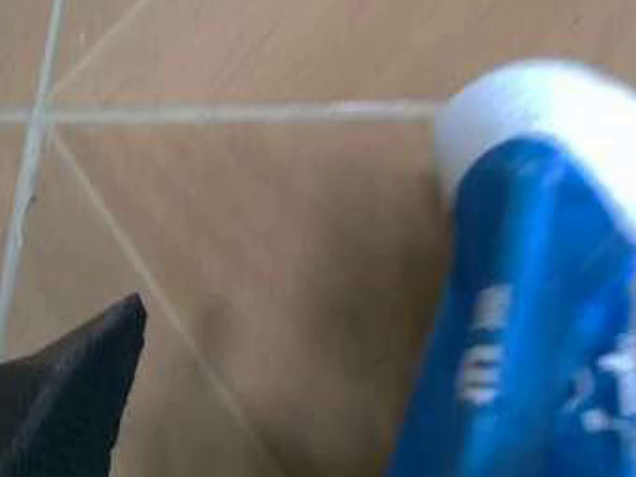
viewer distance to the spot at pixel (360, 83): 18.7 cm
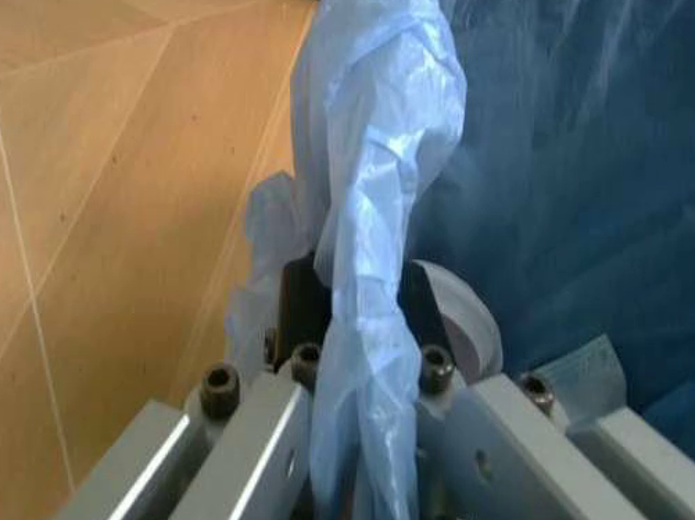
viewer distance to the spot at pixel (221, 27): 52.4 cm
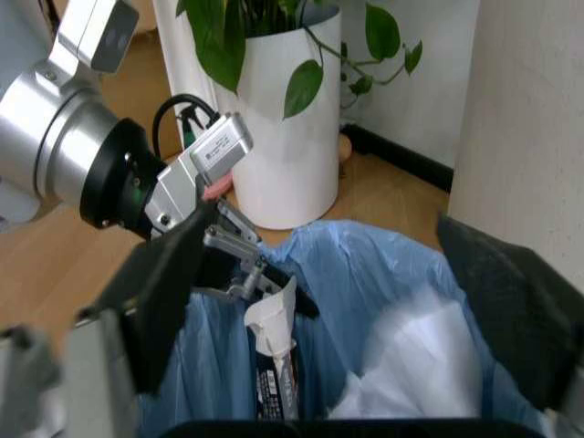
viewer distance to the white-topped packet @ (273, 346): 20.8 cm
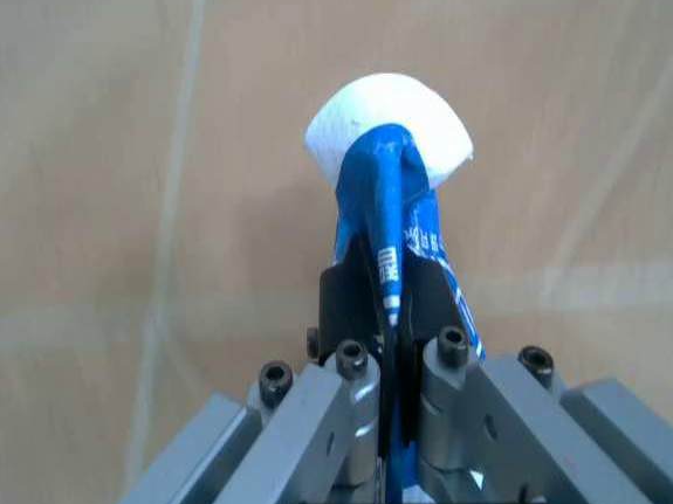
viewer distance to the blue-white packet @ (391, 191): 11.3 cm
